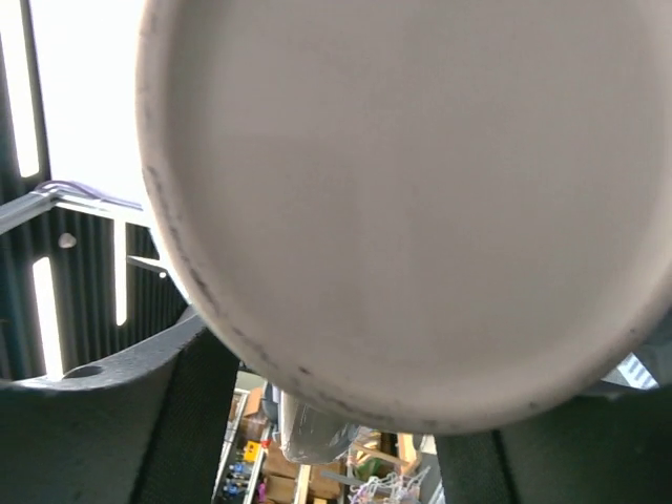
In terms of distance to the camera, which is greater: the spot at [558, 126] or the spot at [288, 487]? the spot at [288, 487]
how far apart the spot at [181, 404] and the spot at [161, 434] 0.8 centimetres
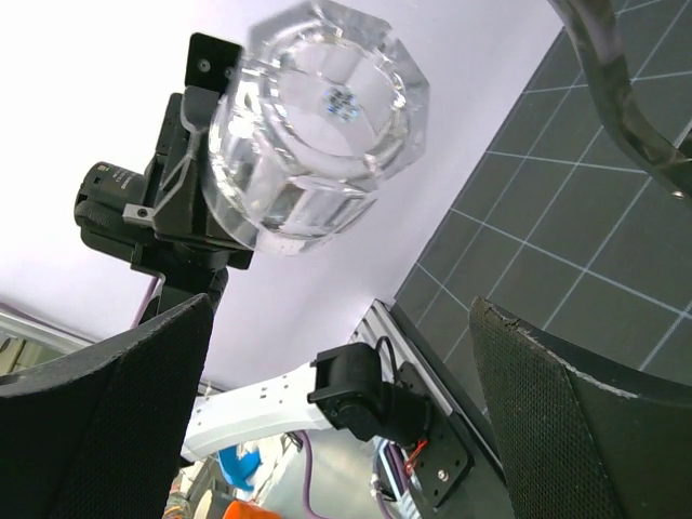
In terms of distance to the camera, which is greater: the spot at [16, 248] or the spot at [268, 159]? the spot at [16, 248]
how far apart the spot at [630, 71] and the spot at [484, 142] 24.5 centimetres
